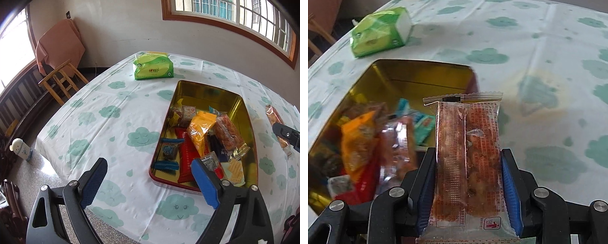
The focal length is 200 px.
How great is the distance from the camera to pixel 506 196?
0.09 metres

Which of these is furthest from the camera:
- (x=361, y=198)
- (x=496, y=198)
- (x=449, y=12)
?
(x=449, y=12)

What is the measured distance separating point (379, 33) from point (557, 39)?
352 millimetres

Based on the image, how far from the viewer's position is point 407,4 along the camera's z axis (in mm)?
555

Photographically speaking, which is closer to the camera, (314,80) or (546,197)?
(546,197)

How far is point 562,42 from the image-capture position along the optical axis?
1.008ft

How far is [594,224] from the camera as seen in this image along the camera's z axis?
54 millimetres

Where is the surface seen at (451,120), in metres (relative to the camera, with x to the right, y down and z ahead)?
(-0.004, -0.001, 0.119)

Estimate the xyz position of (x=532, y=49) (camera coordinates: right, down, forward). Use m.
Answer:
(0.125, -0.121, 0.311)

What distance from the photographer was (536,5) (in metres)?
0.40

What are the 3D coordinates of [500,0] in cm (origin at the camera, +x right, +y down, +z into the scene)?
(10.6, -30.7, 44.3)

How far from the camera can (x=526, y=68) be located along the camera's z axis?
0.947 feet

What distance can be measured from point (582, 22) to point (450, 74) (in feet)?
1.04

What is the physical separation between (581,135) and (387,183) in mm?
224

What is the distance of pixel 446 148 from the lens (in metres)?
0.11

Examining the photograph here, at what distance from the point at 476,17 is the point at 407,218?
43.6 centimetres

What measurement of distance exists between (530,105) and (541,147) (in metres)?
0.06

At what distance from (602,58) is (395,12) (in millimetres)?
420

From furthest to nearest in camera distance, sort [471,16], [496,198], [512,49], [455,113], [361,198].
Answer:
[471,16] → [512,49] → [361,198] → [455,113] → [496,198]

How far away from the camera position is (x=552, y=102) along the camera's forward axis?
0.24 meters

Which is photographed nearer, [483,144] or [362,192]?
[483,144]

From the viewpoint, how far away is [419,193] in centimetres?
7.8
